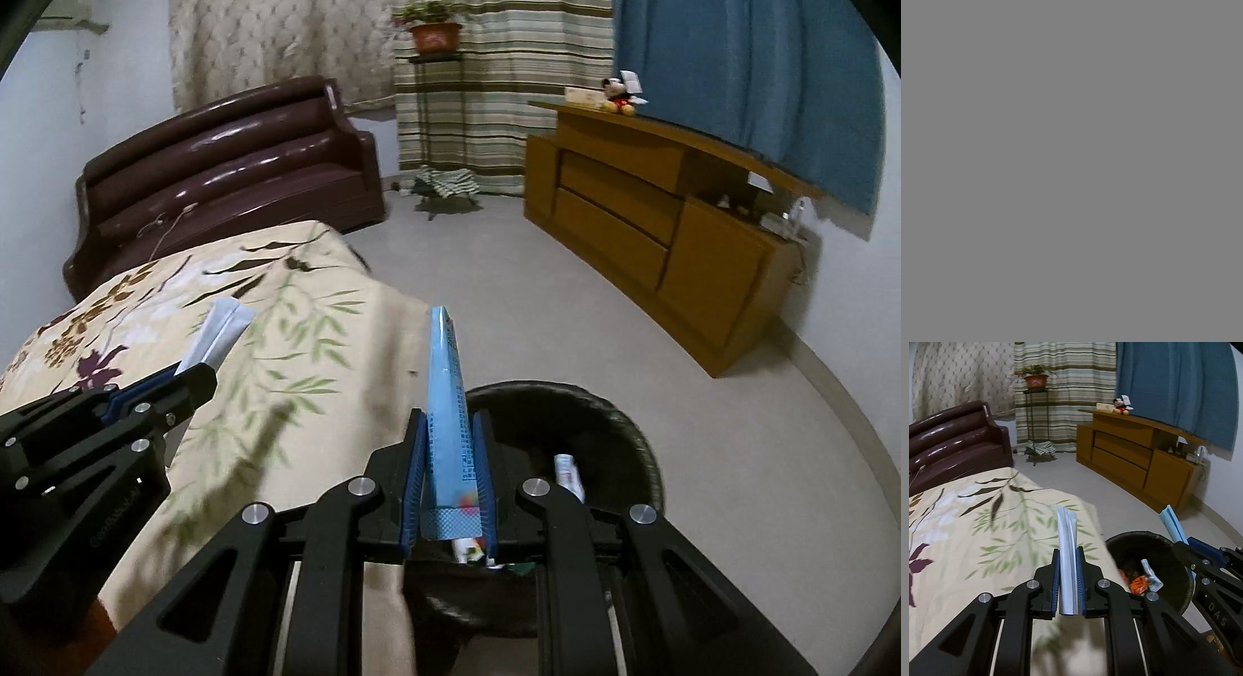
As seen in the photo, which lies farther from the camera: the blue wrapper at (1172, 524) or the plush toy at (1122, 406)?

plush toy

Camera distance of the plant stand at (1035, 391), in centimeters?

142.2

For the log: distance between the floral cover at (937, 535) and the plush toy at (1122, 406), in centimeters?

162.7

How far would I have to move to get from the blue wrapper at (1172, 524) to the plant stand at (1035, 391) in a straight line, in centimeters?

197.0

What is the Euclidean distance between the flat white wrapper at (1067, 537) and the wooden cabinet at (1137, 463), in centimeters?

126.3

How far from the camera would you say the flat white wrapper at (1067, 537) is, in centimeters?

12.0

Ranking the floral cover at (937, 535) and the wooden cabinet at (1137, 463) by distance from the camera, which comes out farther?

wooden cabinet

